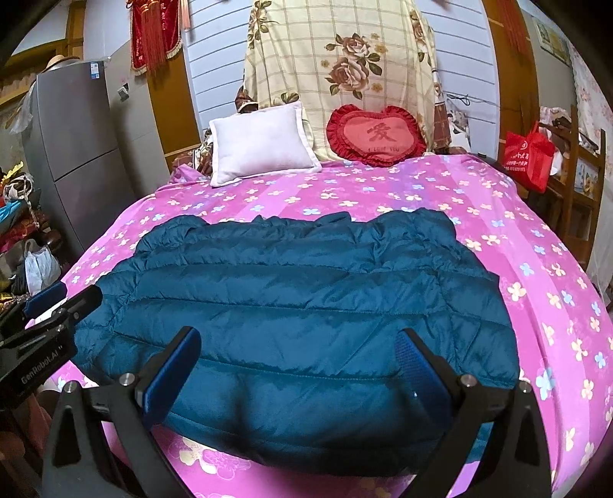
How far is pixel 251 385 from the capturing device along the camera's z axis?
0.493 ft

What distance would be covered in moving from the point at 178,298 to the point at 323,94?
1082 millimetres

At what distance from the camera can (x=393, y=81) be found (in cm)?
77.3

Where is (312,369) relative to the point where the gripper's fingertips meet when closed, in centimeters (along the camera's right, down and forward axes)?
(1.1, 4.2, 2.8)

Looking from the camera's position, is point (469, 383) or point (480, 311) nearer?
point (469, 383)

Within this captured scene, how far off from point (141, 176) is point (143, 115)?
508mm

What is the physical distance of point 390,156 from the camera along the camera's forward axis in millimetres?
878

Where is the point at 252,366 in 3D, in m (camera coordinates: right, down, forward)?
(-0.033, 0.079, 0.163)

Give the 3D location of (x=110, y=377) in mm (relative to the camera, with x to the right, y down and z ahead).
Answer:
(-197, 123, 168)

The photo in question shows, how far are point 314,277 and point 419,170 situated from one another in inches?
29.99

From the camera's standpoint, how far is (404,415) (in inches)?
4.75

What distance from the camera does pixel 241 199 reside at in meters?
0.662

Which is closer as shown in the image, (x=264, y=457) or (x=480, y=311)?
(x=264, y=457)

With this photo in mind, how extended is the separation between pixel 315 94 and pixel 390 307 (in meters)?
1.074

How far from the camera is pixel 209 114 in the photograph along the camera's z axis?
1.142m

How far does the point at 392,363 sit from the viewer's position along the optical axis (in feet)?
0.506

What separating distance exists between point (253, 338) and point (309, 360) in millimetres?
47

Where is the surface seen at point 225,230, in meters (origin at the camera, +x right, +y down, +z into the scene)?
(-0.096, -0.042, 0.308)

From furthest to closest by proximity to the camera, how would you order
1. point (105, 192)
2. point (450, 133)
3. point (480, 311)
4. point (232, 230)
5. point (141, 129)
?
point (141, 129) → point (105, 192) → point (450, 133) → point (232, 230) → point (480, 311)

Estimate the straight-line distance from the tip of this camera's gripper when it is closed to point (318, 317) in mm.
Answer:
57

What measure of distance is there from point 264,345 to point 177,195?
0.826m

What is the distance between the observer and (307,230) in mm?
296

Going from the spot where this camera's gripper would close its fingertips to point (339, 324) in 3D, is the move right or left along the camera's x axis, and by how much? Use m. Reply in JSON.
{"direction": "right", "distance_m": 0.033}

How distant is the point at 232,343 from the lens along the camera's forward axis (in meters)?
0.174

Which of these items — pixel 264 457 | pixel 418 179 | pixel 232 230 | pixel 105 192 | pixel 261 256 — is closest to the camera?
pixel 264 457

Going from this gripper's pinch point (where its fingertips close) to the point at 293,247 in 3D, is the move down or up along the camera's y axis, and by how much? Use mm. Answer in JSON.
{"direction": "up", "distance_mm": 52}

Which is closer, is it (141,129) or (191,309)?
(191,309)
